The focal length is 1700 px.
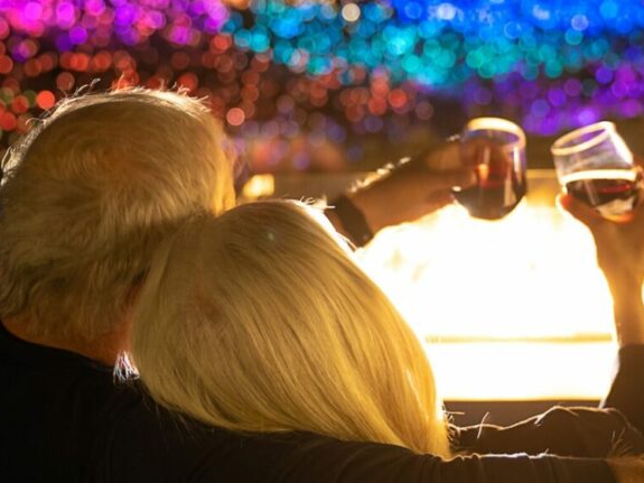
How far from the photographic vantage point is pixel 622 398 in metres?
1.88

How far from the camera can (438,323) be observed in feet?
8.77

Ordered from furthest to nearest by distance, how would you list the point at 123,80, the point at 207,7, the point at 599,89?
1. the point at 207,7
2. the point at 599,89
3. the point at 123,80

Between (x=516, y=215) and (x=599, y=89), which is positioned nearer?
(x=516, y=215)

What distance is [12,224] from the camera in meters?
1.65

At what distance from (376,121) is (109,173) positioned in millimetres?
5366

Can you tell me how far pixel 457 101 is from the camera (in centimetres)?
728

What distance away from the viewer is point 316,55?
8124 millimetres

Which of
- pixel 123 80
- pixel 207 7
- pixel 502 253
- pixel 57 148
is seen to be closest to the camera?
pixel 57 148

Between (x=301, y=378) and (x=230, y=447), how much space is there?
0.08 metres

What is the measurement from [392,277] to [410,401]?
1.36m

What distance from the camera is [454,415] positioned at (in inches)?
84.6

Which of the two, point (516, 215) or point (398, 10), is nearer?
point (516, 215)

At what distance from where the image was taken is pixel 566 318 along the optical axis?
2644 millimetres

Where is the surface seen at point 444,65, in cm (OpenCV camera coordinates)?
(58, -84, 805)

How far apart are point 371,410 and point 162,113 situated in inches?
18.4

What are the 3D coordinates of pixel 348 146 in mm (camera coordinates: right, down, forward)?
(103, -363, 6460)

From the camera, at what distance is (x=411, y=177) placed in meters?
2.38

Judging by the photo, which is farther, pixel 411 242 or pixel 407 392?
pixel 411 242

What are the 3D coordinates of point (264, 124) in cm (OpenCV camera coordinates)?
(-23, -48, 693)

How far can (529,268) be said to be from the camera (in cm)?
271

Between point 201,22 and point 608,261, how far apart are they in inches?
272

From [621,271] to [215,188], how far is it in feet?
1.86
